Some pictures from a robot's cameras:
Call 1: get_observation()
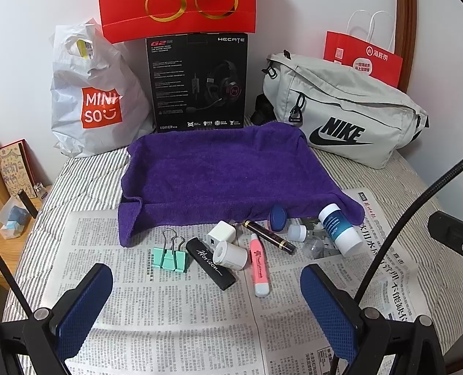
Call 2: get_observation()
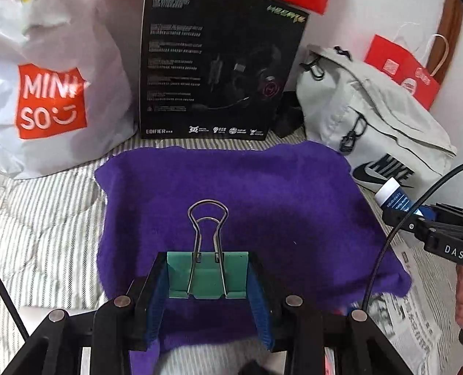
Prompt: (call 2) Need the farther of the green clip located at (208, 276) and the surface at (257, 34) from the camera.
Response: the surface at (257, 34)

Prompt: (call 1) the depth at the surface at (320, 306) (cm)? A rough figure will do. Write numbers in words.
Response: eight centimetres

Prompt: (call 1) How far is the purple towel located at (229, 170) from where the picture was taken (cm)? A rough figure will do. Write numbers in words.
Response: forty-one centimetres

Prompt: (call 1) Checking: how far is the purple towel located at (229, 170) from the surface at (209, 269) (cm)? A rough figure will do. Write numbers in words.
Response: twenty centimetres

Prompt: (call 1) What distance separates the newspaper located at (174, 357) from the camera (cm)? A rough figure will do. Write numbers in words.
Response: seventeen centimetres

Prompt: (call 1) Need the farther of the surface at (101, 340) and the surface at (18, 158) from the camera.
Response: the surface at (18, 158)

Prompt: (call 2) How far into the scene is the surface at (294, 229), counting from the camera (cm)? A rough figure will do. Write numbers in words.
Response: twenty-seven centimetres

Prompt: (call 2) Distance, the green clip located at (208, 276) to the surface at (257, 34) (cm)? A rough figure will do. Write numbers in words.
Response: twenty-eight centimetres

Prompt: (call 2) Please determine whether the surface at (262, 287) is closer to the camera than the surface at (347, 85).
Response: yes

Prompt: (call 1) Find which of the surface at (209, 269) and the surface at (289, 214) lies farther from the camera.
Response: the surface at (289, 214)

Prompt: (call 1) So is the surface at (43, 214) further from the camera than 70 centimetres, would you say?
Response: no

